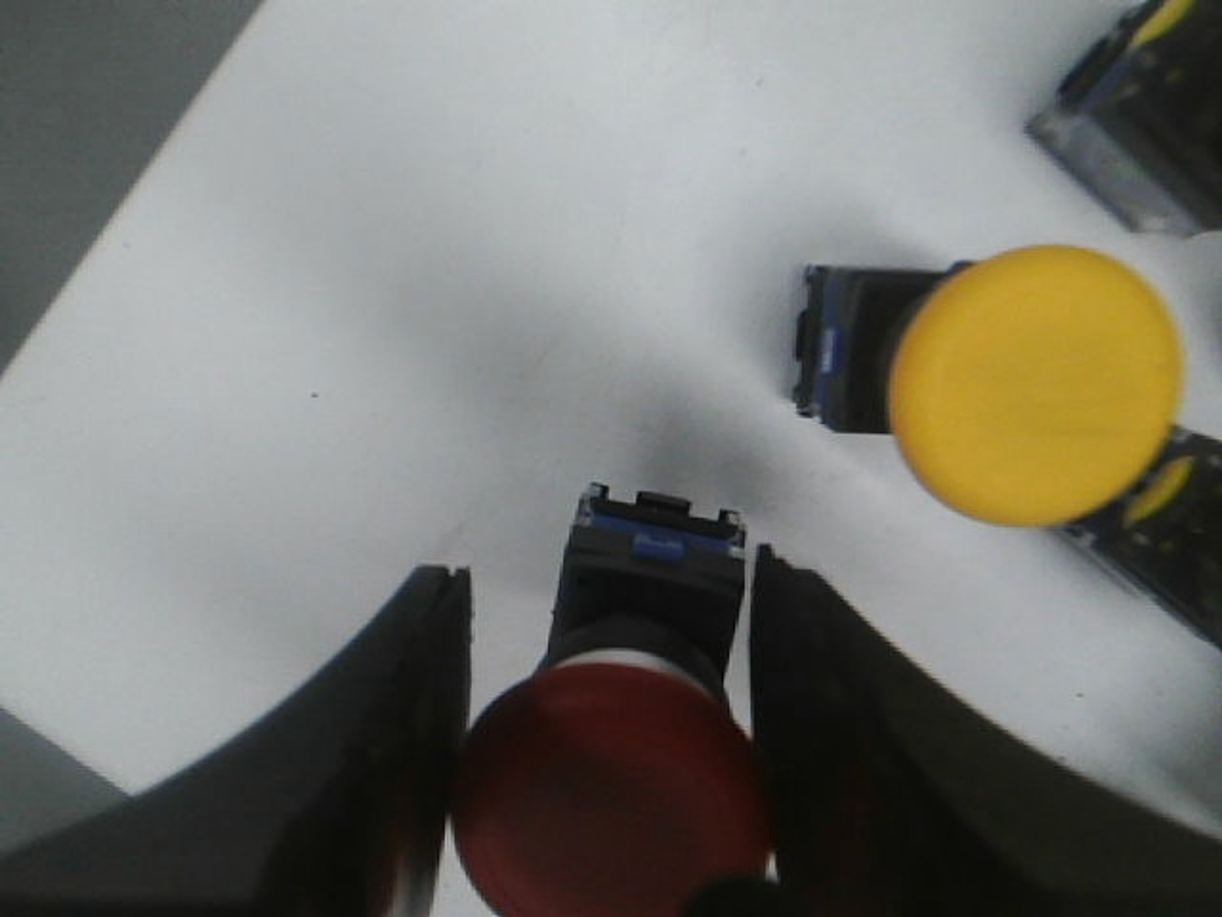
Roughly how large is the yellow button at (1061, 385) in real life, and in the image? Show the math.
Real size ≈ 3.8 cm
Edges: (888, 385), (1179, 385)
Size in pixels = 1179 - 888 = 291 px
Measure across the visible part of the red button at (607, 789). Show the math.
Real size ≈ 3.5 cm
Edges: (457, 789), (762, 789)
Size in pixels = 762 - 457 = 305 px
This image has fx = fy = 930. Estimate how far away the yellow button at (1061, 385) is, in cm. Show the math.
Distance from the camera = focal length · real size / size in pixels = 930 · 3.8 / 291 = 12.1 cm
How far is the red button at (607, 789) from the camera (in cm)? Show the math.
Distance from the camera = focal length · real size / size in pixels = 930 · 3.5 / 305 = 10.7 cm
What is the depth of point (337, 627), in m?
0.21
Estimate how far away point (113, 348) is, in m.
0.20
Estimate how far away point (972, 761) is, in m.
0.08
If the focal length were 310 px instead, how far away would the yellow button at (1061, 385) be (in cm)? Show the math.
Distance from the camera = focal length · real size / size in pixels = 310 · 3.8 / 291 = 4.0 cm
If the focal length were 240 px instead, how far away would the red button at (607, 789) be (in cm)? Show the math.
Distance from the camera = focal length · real size / size in pixels = 240 · 3.5 / 305 = 2.8 cm
